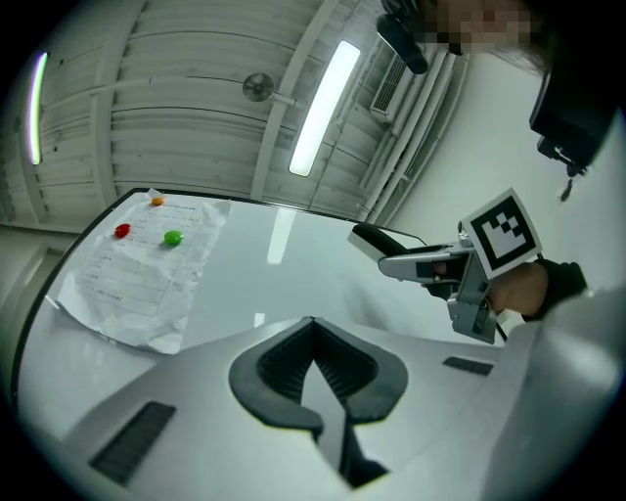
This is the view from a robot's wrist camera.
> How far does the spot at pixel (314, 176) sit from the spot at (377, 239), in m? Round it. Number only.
1.51
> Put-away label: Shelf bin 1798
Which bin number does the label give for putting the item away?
The label gives bin number 1798.
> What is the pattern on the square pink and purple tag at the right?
The tag isn't pink and purple; it's black and white.
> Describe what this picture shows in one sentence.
A fisheye view past a gripper's jaws shows a glossy white surface with a wrinkled sheet of paper and small colourful objects on it, while a person holds another gripper device bearing a square tag under a ceiling with bright lights.
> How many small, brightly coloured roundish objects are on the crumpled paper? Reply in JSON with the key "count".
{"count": 3}
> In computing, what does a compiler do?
A compiler translates source code into a lower-level form, such as machine code, that a computer can run.
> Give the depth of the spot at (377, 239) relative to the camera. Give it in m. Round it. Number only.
0.21
